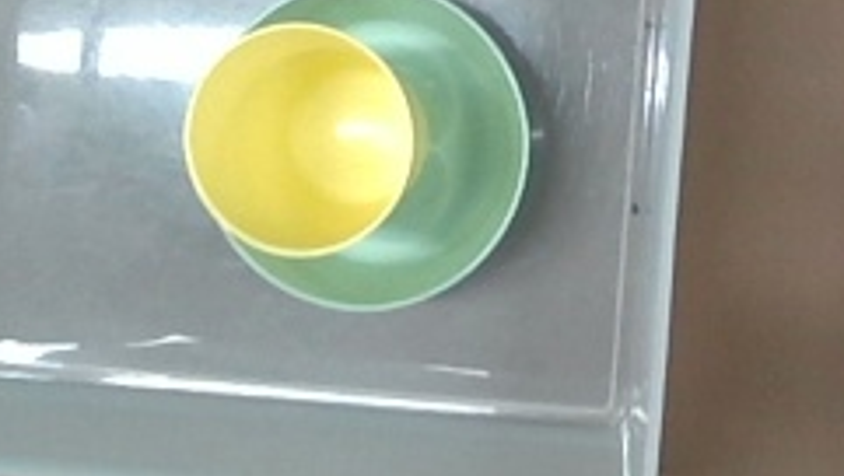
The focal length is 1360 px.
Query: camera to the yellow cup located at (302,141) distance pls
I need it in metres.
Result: Roughly 0.478 m
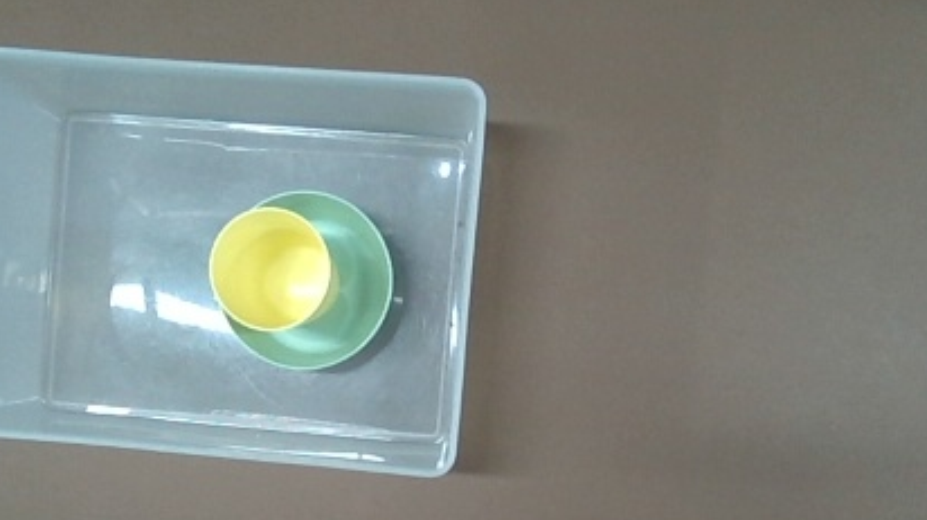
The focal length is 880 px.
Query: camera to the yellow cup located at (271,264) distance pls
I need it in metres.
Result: Roughly 0.571 m
